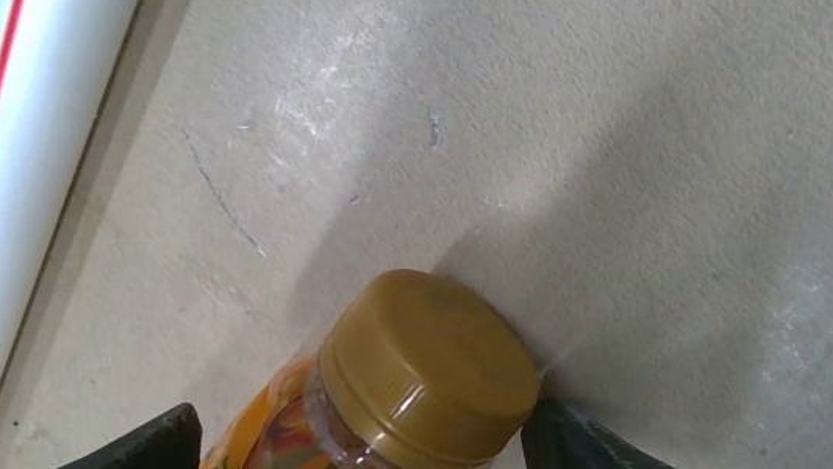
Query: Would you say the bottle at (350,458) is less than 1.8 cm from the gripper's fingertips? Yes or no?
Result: no
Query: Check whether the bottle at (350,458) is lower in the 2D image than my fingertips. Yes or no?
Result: yes
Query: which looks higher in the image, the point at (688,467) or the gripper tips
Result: the gripper tips
